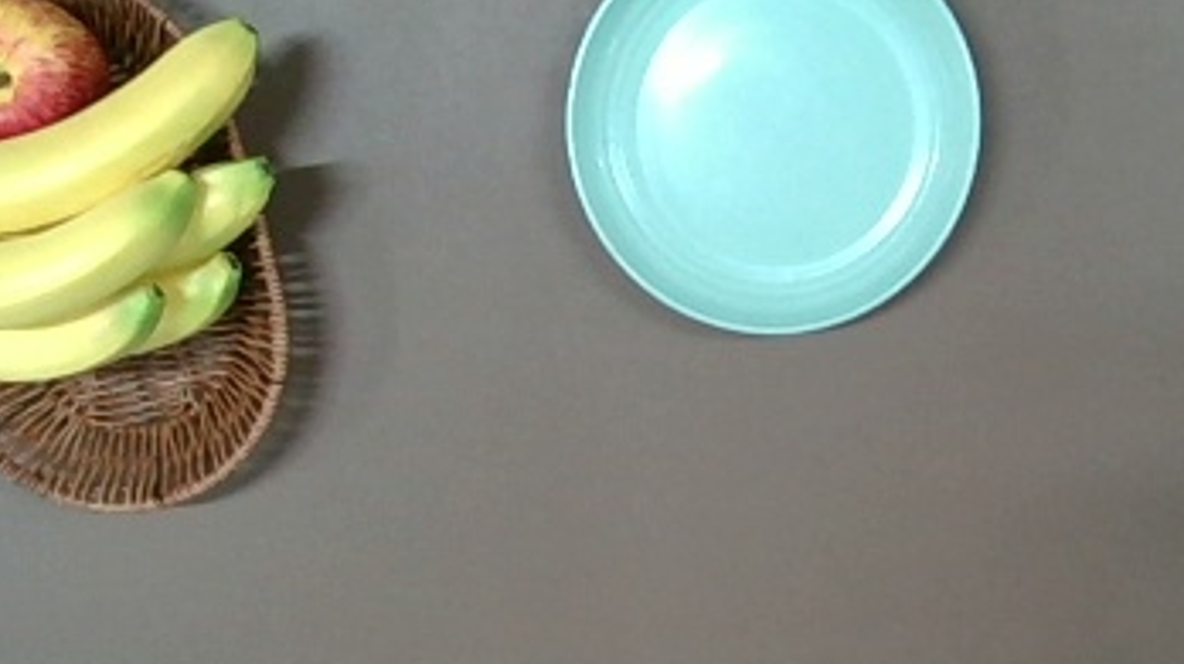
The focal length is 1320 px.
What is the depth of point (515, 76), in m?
0.656
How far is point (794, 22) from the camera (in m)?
0.638
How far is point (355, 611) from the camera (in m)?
0.728
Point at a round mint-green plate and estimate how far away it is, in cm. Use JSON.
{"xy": [774, 107], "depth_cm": 64.8}
